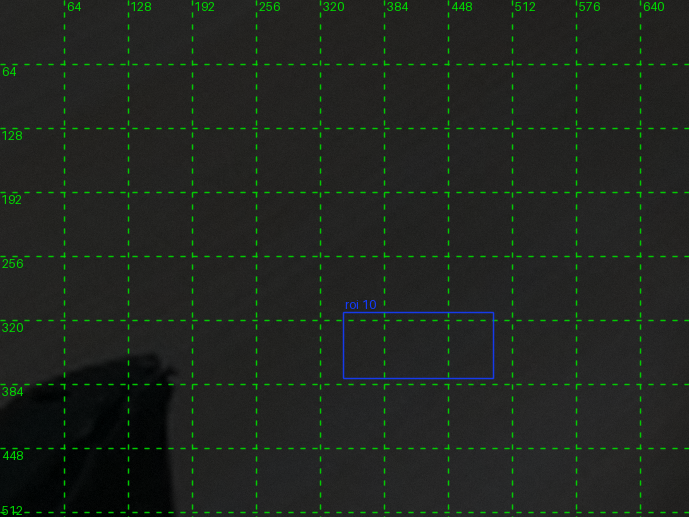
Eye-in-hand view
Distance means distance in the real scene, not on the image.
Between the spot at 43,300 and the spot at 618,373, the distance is 84 mm.
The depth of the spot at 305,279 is 173 mm.
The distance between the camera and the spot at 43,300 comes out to 172 mm.
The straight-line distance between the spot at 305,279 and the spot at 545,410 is 42 mm.
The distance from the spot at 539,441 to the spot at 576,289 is 28 mm.
